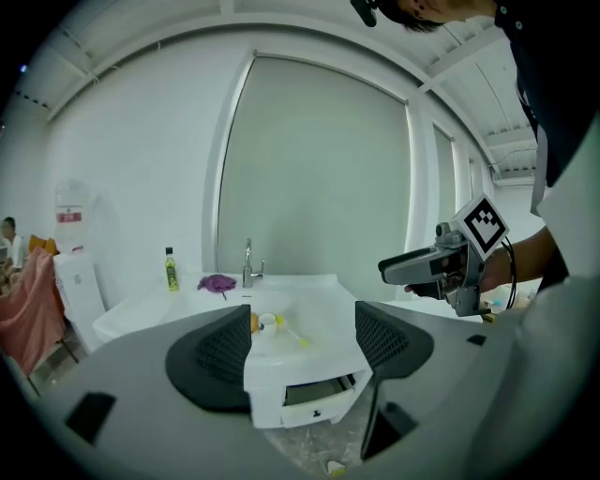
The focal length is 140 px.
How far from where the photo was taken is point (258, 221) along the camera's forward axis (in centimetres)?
84.4

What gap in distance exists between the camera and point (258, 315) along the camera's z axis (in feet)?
2.031

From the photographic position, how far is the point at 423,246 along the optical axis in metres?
1.012

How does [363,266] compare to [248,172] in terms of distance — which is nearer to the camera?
[248,172]

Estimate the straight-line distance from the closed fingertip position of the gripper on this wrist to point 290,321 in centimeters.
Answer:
60.3

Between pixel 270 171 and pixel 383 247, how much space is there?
3.438ft

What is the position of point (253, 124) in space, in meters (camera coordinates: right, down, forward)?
(-0.316, -0.749, 0.755)

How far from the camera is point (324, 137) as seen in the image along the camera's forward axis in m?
0.873

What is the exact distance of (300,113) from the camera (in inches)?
32.00

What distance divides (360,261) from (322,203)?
53.4 centimetres

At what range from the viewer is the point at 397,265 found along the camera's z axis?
0.159 metres

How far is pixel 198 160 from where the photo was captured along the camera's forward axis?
1.902 feet

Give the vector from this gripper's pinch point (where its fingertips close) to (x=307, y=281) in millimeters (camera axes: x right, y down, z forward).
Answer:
(22, 197, 683)

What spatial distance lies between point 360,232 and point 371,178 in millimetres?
440

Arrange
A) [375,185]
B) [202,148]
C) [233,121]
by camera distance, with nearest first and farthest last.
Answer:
[202,148]
[233,121]
[375,185]

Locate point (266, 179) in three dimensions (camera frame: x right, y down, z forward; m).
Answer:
(-0.217, -0.364, 0.825)

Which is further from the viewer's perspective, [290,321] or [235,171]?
[235,171]

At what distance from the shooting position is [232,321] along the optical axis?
6.1cm

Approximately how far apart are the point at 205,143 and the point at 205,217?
39.7 cm

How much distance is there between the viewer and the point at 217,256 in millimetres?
804

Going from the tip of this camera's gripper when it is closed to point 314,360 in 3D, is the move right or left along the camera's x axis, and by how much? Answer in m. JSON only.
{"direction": "right", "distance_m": 0.032}

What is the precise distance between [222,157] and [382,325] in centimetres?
101.2

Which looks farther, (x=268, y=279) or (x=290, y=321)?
(x=268, y=279)

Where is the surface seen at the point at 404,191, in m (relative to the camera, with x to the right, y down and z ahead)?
(0.934, -0.424, 1.091)

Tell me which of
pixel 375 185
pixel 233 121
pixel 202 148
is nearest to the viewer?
pixel 202 148

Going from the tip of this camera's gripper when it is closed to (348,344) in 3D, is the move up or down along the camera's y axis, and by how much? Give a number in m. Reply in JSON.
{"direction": "down", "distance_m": 0.323}

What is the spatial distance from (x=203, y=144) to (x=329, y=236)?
0.935 metres
